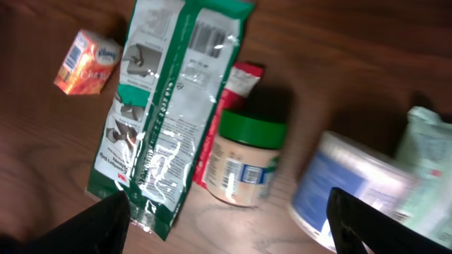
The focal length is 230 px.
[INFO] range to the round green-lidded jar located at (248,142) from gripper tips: 111 mm
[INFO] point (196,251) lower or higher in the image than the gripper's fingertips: lower
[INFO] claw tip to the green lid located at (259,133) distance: 115 mm
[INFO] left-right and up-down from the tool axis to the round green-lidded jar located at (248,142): right 21 mm, down 26 mm
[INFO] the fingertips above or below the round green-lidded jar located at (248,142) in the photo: below
